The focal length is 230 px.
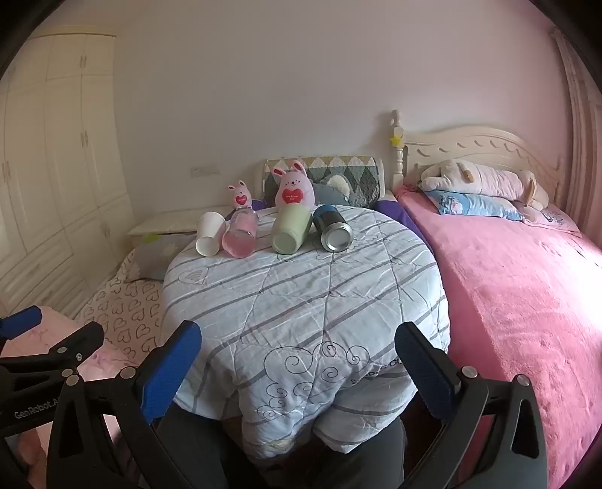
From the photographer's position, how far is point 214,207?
169.7 cm

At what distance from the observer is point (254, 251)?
48.8 cm

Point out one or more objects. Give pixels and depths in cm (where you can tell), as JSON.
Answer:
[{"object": "dark blue metal cup", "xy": [333, 228], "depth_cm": 43.2}, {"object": "clear pink cup", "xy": [241, 237]}, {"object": "pale green cup", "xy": [291, 230], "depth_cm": 44.3}, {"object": "pink bed", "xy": [527, 286]}, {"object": "white cup", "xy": [209, 234], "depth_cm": 46.8}, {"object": "striped blue quilt", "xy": [301, 301], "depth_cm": 33.5}]

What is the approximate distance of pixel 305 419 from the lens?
30.1 centimetres

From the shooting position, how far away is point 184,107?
1314 millimetres

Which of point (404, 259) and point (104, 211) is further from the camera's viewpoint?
point (104, 211)

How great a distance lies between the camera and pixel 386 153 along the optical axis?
1292 mm

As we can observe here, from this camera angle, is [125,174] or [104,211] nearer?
[104,211]

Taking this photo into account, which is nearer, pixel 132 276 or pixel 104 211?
pixel 132 276

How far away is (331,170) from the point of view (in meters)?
1.246

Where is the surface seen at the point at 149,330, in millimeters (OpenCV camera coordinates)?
(-661, 324, 859)

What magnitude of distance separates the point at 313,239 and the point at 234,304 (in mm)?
242

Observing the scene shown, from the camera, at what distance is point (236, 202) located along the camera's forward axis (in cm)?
117.3

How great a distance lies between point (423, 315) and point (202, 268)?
402 millimetres

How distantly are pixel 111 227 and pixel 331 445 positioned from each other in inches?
89.07

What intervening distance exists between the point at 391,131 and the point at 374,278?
1271 millimetres

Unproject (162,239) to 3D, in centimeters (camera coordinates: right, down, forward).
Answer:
(-84.6, -12.0, 129.0)

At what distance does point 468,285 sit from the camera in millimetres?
544
